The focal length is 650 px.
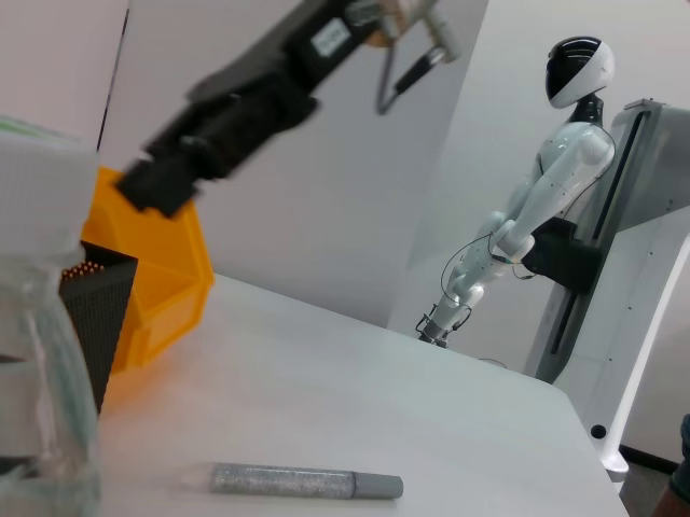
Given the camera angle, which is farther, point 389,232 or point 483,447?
point 389,232

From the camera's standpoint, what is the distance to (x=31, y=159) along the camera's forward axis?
9.4cm

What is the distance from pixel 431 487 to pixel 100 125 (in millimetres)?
596

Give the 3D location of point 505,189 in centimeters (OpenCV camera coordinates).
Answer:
(60.7, -26.3, 239.5)

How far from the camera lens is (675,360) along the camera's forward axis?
262.7 cm

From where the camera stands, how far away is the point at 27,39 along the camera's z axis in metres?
0.615

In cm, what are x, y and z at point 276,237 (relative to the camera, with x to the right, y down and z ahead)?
(-7.4, -2.9, 79.3)

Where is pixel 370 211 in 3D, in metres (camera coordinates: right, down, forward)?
(0.038, -0.059, 0.778)

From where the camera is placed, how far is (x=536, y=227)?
181.2cm

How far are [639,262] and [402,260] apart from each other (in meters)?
1.298

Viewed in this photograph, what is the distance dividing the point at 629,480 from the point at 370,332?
7.197 feet

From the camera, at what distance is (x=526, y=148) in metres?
2.370

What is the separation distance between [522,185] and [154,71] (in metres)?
1.456

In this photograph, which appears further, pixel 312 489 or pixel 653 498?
pixel 653 498

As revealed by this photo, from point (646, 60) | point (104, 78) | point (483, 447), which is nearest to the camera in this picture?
point (483, 447)

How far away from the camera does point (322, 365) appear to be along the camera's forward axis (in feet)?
1.879

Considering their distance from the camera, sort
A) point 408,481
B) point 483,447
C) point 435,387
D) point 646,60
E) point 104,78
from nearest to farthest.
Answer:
1. point 408,481
2. point 483,447
3. point 435,387
4. point 104,78
5. point 646,60

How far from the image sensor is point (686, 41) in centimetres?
227.8

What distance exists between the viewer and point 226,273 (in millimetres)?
804

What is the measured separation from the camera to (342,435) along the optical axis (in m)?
0.449

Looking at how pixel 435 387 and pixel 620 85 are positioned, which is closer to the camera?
pixel 435 387

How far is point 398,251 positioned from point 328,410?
333mm

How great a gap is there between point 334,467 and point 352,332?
0.303 meters
